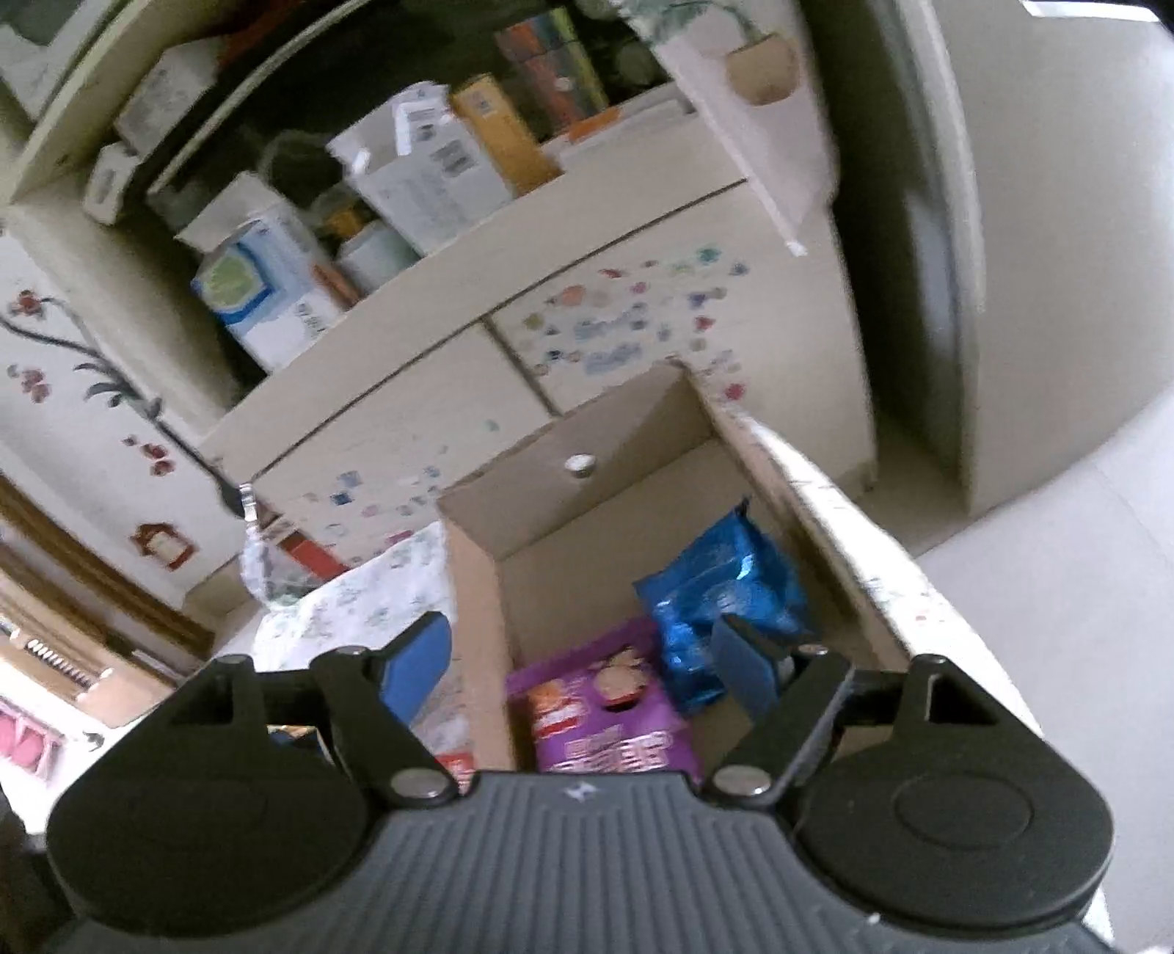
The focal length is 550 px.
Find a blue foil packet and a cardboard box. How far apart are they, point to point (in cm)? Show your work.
Blue foil packet: pixel (735, 571), depth: about 24.3 cm
Cardboard box: pixel (548, 548), depth: about 37.8 cm
Gap in the image plane: about 9.3 cm
Depth gap = 37.8 - 24.3 = 13.5 cm
Distance = sqrt(gap in the image plane^2 + depth gap^2) = sqrt(9.3^2 + 13.5^2) = 16.4 cm
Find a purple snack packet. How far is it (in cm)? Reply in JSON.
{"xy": [601, 710], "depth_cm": 25.0}
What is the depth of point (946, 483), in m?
0.523
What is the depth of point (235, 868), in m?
0.036
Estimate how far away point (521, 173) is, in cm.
31.0
